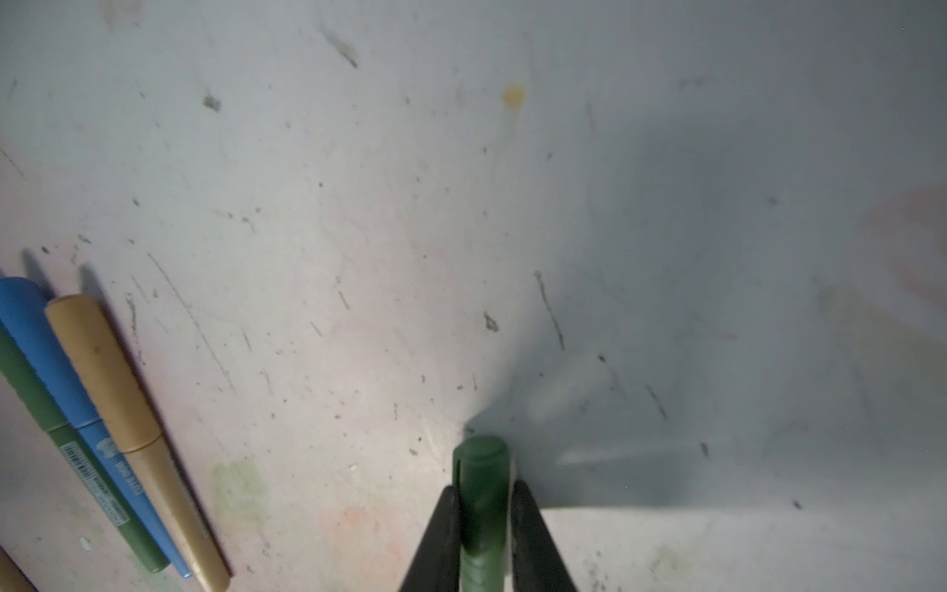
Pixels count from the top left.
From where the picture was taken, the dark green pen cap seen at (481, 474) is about 0.08m away.
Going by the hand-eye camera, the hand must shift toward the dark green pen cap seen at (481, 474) up.
